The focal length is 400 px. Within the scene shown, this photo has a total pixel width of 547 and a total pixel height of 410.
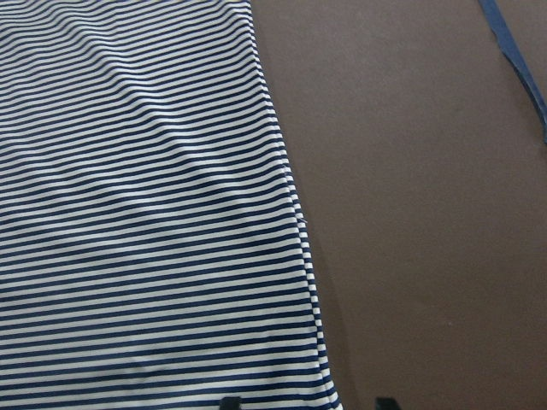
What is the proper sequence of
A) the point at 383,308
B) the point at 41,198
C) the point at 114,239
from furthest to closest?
the point at 41,198, the point at 114,239, the point at 383,308

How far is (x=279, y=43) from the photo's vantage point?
0.28 meters

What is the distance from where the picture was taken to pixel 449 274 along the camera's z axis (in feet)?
0.72

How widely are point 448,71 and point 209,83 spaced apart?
6.33 inches

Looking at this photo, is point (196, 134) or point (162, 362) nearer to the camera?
point (162, 362)

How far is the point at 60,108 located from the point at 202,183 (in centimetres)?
13.9

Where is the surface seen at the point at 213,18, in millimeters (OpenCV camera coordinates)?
(-47, -141, 300)

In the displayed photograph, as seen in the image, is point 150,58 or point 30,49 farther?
point 30,49

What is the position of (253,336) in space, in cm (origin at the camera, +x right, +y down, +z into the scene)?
(-1.2, 7.7, 22.8)

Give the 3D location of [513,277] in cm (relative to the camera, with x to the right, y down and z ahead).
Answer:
(12.8, 4.0, 21.2)

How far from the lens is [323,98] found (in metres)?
0.26

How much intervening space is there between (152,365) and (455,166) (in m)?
0.21

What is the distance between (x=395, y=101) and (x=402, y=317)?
5.25 inches

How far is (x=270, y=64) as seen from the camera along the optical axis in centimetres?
28.0

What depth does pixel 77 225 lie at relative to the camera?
0.27 metres

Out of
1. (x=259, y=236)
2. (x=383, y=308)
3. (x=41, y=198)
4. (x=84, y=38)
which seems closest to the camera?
(x=383, y=308)

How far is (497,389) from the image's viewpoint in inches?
7.85

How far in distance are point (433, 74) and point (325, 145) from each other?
0.272 ft

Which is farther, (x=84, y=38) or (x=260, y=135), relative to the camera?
(x=84, y=38)

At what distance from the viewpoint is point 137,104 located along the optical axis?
0.29 m

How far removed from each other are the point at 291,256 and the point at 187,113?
0.422ft

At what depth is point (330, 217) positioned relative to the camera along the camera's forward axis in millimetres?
241

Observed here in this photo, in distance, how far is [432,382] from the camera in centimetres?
20.6
